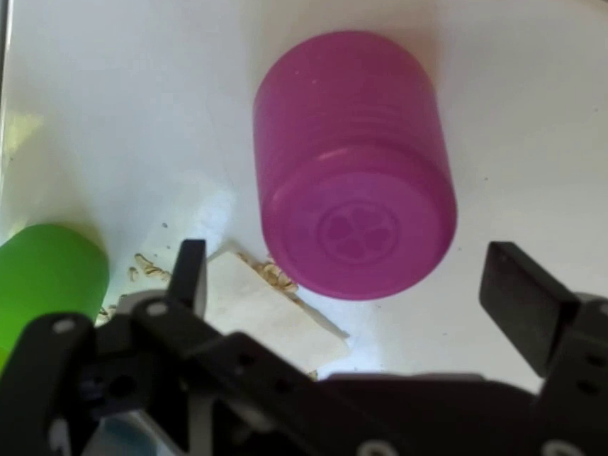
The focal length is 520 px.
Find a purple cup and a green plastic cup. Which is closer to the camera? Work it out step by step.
Purple cup: pixel (358, 213), depth ≈ 14.5 cm
Green plastic cup: pixel (40, 277), depth ≈ 23.8 cm
Compare the depths: 14.5 < 23.8
Answer: purple cup
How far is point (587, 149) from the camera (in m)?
0.217
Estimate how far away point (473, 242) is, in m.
0.250
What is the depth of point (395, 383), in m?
0.096
